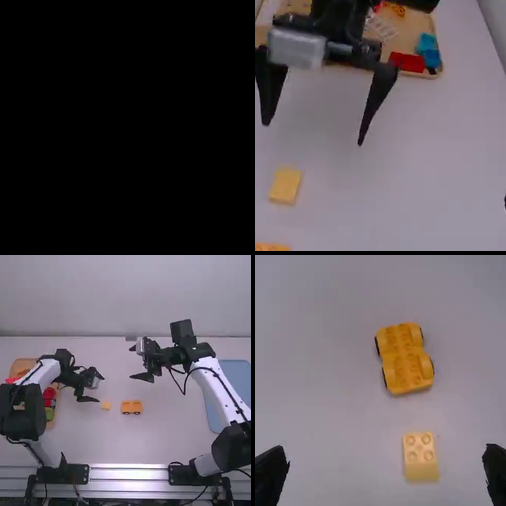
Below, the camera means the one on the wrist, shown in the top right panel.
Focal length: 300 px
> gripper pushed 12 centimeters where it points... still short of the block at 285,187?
Yes
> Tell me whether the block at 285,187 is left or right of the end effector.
Left
